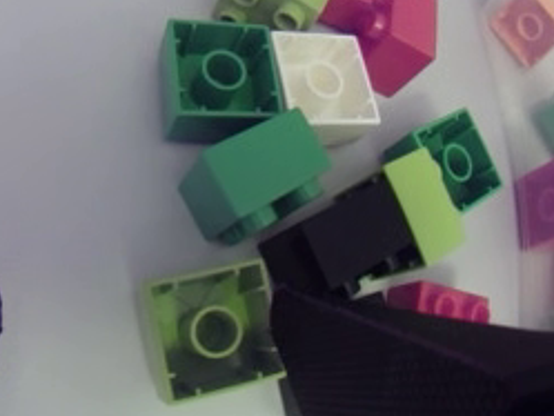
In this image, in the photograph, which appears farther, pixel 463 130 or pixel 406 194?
pixel 463 130

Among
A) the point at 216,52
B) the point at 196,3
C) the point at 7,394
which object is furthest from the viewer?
the point at 196,3

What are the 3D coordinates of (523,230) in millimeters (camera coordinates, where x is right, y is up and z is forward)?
(107, -11, 199)

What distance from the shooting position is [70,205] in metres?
0.137

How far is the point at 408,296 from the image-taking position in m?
0.155

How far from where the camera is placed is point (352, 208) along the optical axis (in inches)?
5.31

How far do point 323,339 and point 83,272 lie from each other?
7.8cm

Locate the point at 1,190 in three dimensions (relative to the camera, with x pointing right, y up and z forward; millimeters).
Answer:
(-78, 4, 130)

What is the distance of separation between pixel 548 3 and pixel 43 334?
226mm

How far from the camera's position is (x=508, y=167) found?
0.209 meters

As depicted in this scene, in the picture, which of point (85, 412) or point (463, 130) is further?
point (463, 130)

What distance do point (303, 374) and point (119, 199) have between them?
79mm

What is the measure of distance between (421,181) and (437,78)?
7.9cm

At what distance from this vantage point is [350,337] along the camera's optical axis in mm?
79

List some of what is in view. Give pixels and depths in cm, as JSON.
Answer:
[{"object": "light green square brick", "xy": [210, 334], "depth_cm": 12.7}]

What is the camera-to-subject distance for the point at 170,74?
0.447 ft

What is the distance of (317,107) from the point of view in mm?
152

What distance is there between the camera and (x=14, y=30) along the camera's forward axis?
142 millimetres
